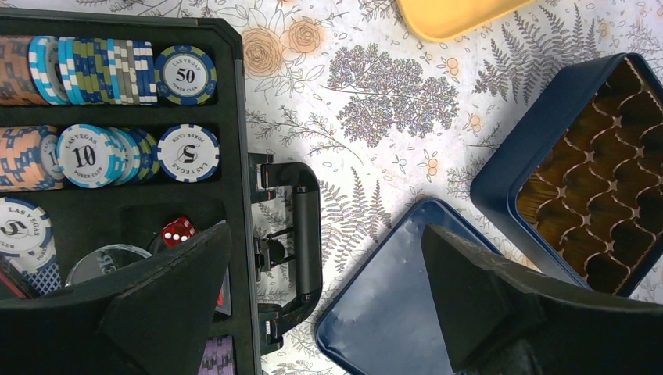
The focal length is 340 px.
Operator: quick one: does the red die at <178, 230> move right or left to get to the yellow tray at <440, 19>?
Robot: Right
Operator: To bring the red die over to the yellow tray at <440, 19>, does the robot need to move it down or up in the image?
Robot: Up
